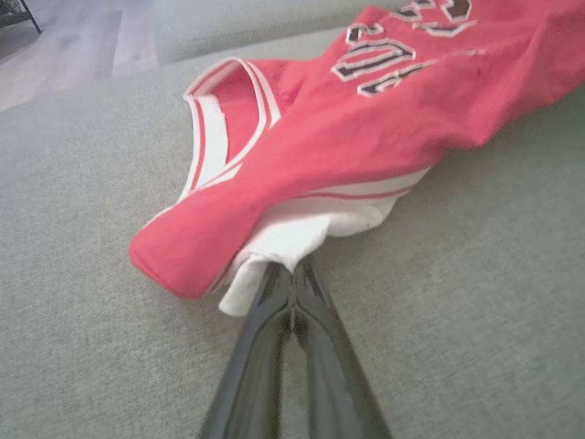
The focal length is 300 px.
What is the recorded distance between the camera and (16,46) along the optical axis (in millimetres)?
1370

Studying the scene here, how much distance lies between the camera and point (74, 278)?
0.15 meters

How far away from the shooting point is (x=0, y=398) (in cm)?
12.2

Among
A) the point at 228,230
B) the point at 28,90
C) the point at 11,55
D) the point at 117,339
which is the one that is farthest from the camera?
the point at 11,55

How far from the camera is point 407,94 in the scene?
0.460 feet

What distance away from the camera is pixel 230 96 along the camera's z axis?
225 mm

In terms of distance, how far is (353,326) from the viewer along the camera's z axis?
0.14 metres

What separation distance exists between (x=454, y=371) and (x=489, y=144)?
145mm

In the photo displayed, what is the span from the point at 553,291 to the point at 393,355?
0.09 meters

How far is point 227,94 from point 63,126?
15.2 centimetres

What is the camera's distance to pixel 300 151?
12.5 cm

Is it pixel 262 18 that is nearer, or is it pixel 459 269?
pixel 459 269

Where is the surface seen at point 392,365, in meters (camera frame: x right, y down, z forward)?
(0.042, 0.062, 0.127)

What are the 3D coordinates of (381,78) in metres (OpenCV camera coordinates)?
(0.051, -0.081, 0.169)

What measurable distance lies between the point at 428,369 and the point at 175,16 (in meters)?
0.63

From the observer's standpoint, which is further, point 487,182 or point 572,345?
point 487,182

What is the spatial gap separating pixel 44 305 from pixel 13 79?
1548 millimetres

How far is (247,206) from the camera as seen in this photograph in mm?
113

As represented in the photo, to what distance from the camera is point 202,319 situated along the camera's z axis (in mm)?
138

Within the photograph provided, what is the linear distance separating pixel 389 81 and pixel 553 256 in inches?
4.99

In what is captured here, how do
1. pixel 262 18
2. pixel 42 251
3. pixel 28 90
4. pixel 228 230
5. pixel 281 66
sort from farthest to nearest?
pixel 28 90 > pixel 262 18 > pixel 281 66 > pixel 42 251 > pixel 228 230

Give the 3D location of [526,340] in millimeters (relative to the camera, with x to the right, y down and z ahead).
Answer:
(104, 54, 132)

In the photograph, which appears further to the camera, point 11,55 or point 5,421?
point 11,55
